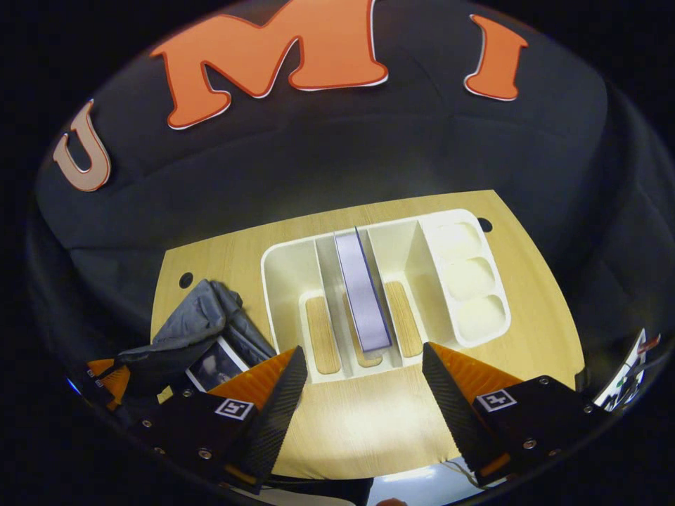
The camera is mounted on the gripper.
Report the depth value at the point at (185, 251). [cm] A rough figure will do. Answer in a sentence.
The camera's distance to the point at (185, 251) comes out to 62 centimeters.
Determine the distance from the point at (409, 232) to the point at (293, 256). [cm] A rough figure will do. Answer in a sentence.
The straight-line distance between the point at (409, 232) and the point at (293, 256) is 19 centimeters.
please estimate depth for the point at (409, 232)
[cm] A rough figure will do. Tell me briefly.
The camera depth at the point at (409, 232) is 35 centimeters.
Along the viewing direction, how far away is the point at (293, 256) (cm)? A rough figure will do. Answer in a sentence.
The picture puts the point at (293, 256) at a depth of 36 centimeters.
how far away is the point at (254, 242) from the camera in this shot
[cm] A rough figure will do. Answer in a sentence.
From the viewpoint of this photo, the point at (254, 242) is 59 centimeters away.
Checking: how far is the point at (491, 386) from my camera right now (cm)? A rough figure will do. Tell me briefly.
The point at (491, 386) is at a depth of 7 centimeters.
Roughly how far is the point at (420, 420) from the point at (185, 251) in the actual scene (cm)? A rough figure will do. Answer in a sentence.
Measured point to point, the point at (420, 420) and the point at (185, 251) are 83 centimeters apart.
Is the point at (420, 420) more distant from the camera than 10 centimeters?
yes
